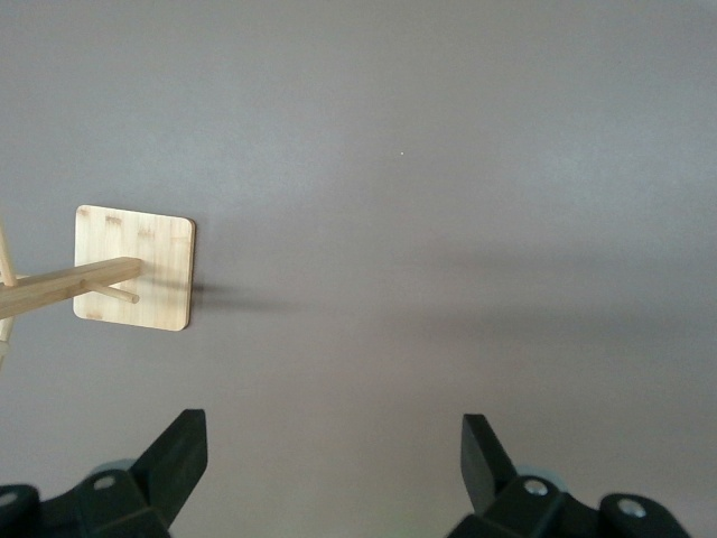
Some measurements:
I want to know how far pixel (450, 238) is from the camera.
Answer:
around 59.9 cm
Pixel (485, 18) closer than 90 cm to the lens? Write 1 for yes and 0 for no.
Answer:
1
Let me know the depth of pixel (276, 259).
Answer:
around 60.6 cm
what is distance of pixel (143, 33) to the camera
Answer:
around 56.4 cm
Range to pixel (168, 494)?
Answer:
around 12.5 cm
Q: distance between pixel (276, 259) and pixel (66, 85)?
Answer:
around 36.0 cm
